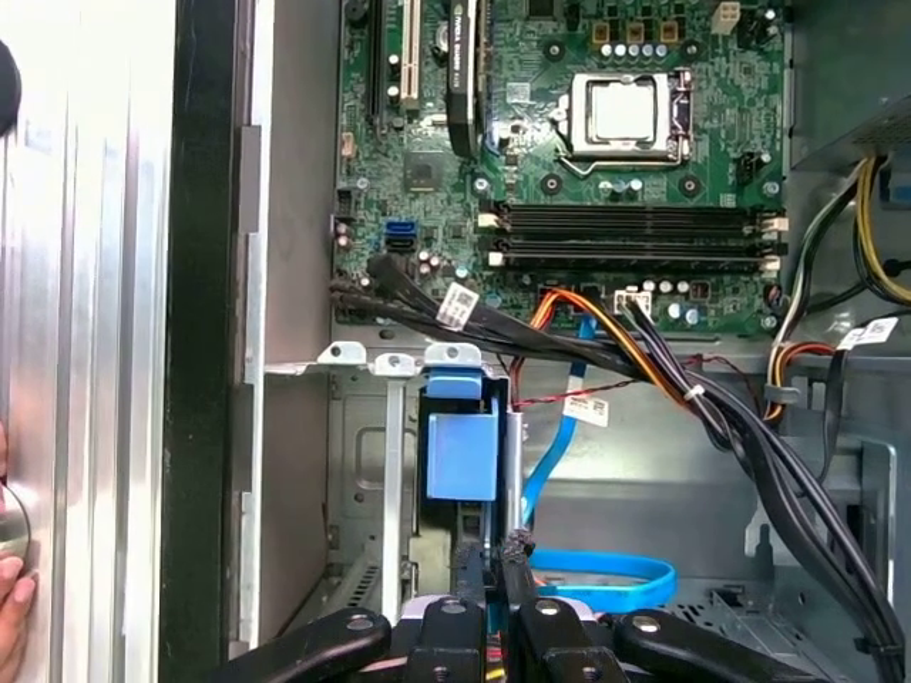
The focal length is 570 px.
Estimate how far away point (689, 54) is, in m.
0.304
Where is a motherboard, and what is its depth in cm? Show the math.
Position in the image: (584, 145)
Edge pixels: (339, 156), (784, 169)
Size in pixels = sqrt((784 - 339)**2 + (169 - 156)**2) = 445 px
Physical size ~ 24.2 cm
Distance from the camera = focal length * physical size / size in pixels = 570 * 24.2 / 445 = 31.0 cm
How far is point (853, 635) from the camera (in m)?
0.242
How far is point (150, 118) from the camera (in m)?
0.343
